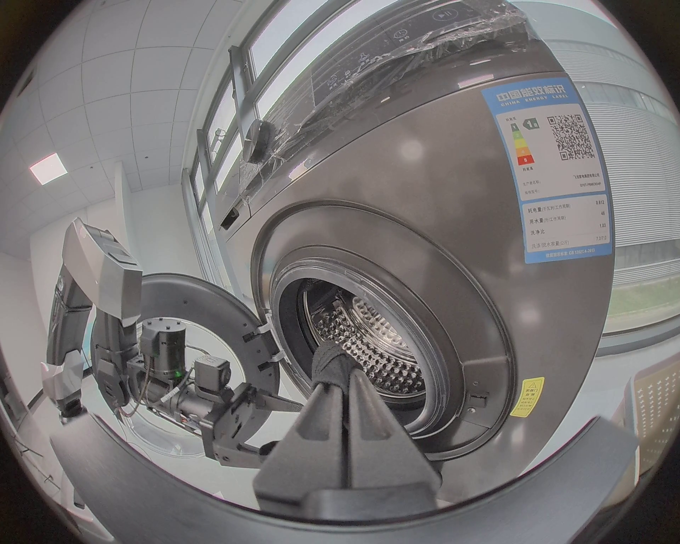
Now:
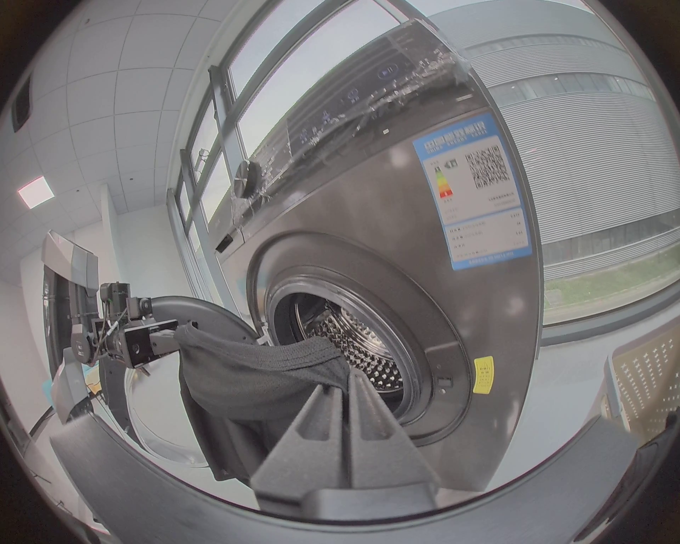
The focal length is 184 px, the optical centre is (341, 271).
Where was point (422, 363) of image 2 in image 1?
[455, 375]
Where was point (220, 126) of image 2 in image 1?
[238, 105]
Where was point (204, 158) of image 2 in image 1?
[221, 138]
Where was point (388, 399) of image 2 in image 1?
[399, 405]
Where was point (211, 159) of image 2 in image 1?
[227, 139]
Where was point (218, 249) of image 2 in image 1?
[223, 225]
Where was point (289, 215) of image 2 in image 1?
[307, 181]
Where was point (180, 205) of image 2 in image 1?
[194, 186]
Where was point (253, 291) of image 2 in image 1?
[258, 273]
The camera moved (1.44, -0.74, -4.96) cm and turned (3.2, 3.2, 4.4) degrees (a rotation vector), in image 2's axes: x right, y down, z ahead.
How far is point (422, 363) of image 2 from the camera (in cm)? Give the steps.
Match in image 1: (455, 375)
Lens distortion: too large to triangulate
Depth ≈ 19.8 cm
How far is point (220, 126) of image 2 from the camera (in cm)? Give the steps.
Match in image 1: (238, 105)
Lens distortion: too large to triangulate
Depth ≈ 117.1 cm
